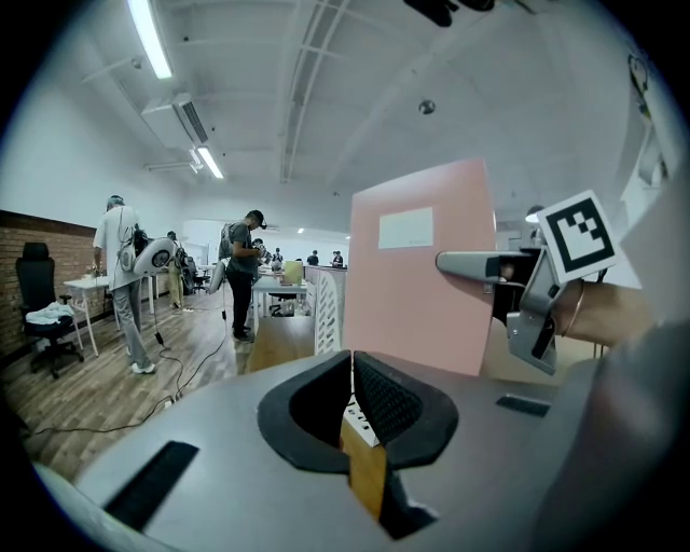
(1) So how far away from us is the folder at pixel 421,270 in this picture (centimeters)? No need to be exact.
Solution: I'd estimate 21cm.
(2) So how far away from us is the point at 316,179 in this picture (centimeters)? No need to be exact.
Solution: I'd estimate 408cm.
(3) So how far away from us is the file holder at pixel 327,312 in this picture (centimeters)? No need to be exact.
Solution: I'd estimate 36cm.
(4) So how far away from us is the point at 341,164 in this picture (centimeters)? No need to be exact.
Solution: I'd estimate 338cm.
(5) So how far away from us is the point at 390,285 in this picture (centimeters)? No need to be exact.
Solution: I'd estimate 24cm.
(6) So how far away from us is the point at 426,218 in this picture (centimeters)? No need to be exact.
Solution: I'd estimate 21cm.
